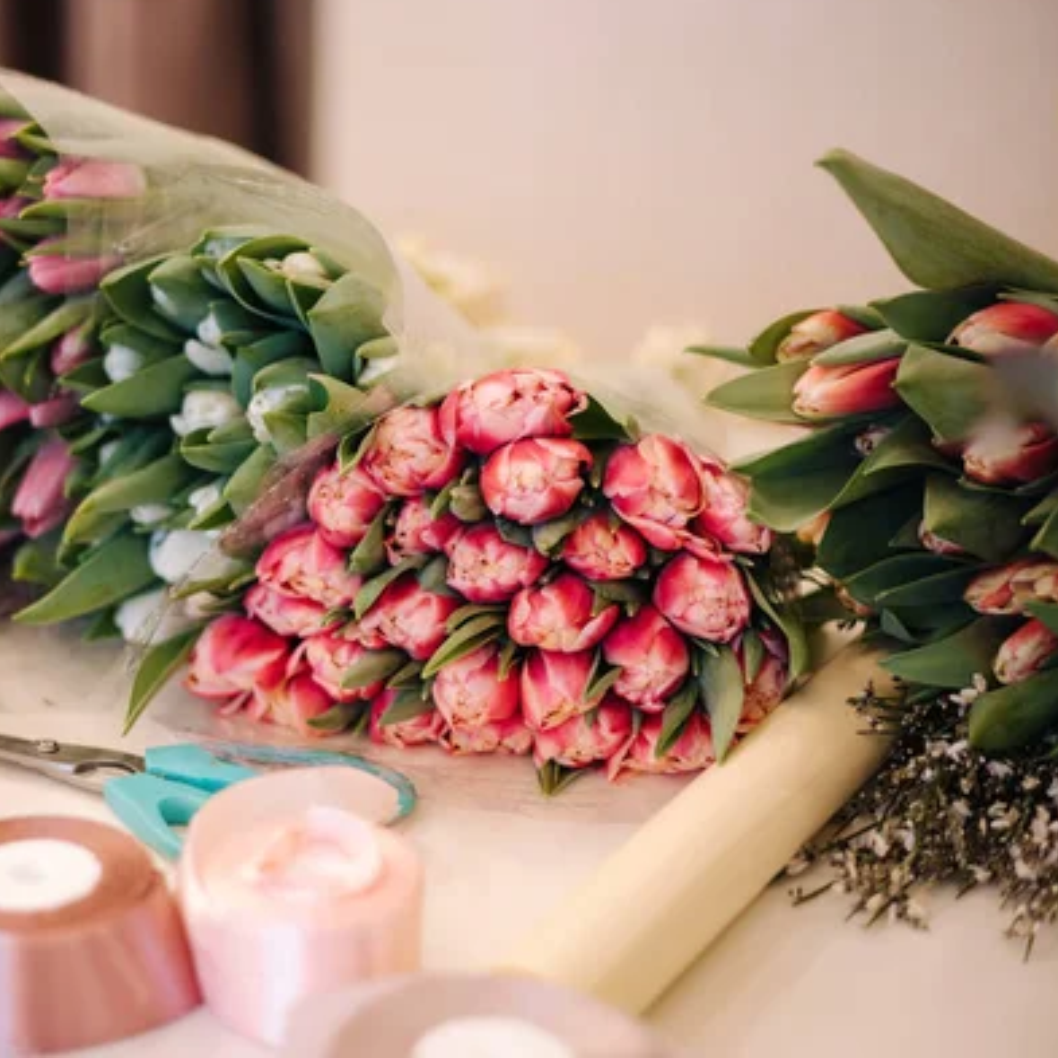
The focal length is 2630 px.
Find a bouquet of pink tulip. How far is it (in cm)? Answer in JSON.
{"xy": [507, 590], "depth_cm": 83.4}
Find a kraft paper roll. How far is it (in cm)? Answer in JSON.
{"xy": [712, 846], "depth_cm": 76.9}
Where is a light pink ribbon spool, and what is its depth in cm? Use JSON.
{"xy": [297, 895], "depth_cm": 72.2}
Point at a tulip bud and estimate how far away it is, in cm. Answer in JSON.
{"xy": [510, 407], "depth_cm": 82.8}
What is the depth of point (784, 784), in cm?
80.6
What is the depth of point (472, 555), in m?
0.831
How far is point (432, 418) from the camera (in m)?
0.842
